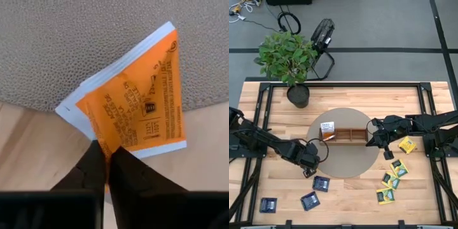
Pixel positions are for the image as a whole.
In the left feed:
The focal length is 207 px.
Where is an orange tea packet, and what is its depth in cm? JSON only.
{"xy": [142, 114], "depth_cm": 9.9}
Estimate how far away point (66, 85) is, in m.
0.097
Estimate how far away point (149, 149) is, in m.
0.105
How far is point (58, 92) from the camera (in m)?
0.097
